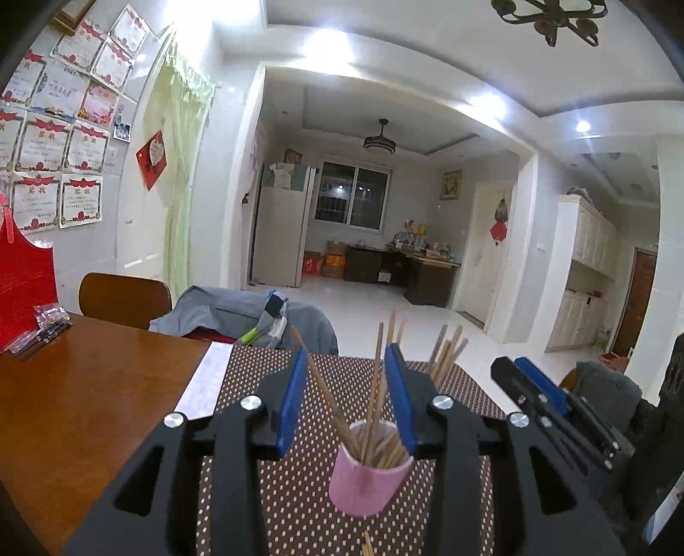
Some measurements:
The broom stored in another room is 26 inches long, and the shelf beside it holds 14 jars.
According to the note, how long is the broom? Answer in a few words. 26 inches
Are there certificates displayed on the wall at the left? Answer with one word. Yes
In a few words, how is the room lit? Brightly, by ceiling lights
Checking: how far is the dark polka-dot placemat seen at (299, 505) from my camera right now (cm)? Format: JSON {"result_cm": 22.5}
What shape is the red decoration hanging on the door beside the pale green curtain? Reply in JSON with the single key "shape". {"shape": "diamond"}
